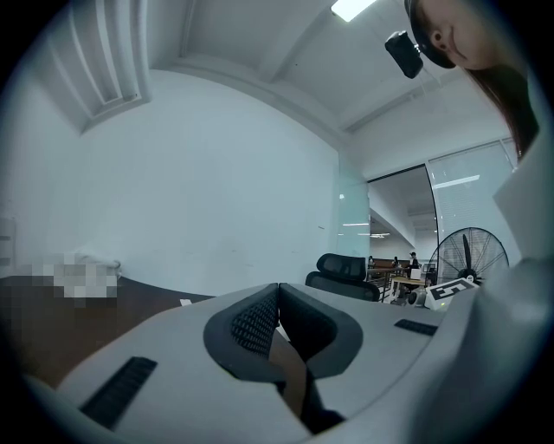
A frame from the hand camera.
Which lies at a shorter distance from the camera: the spot at [304, 118] or the spot at [332, 114]?
the spot at [304, 118]
how far is it the spot at [342, 131] to the spot at [380, 249]
Report lengths in centimetres. Round it. Write numbers in words.
five hundred twenty-three centimetres
Measure the straight-line distance from the spot at [332, 114] to the spot at [190, 281]. Report lengths in centimetres. Round it. Write numbers in words.
three hundred forty-five centimetres
Can you tell how far the spot at [190, 281] is from the camera in centimetres? Round it. Write numbers in words.
seventy-two centimetres
